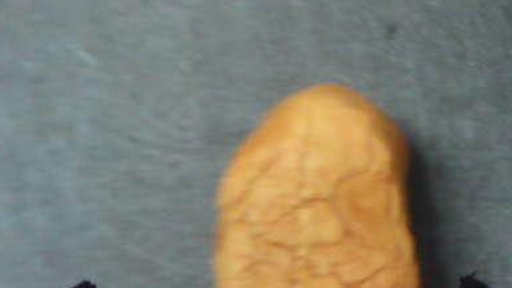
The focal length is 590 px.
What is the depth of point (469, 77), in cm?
18.7
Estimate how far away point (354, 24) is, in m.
0.194
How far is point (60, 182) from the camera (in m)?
0.192
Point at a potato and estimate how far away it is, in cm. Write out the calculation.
Location: (320, 266)
Edges: (212, 280), (419, 265)
Size in pixels = sqrt((419 - 212)^2 + (280 - 265)^2) = 208 px
Real size: about 5.0 cm
Distance from the camera = focal length * real size / size in pixels = 590 * 5.0 / 208 = 14.2 cm
